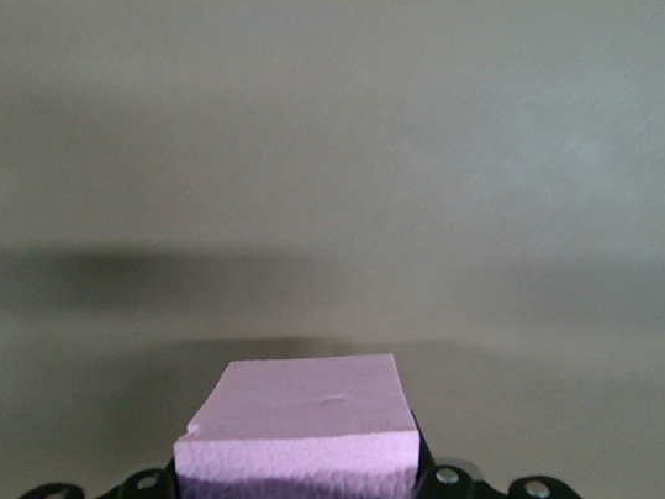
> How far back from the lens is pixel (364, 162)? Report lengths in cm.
I'd estimate 23.4 centimetres.
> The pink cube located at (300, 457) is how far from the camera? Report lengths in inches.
Maybe 4.4 inches.
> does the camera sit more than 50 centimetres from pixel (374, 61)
No.
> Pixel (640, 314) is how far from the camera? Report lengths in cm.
I'd say 23.2 centimetres.
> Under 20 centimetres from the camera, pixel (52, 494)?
Yes.
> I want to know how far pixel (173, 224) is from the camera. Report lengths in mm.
Close to 242 millimetres.
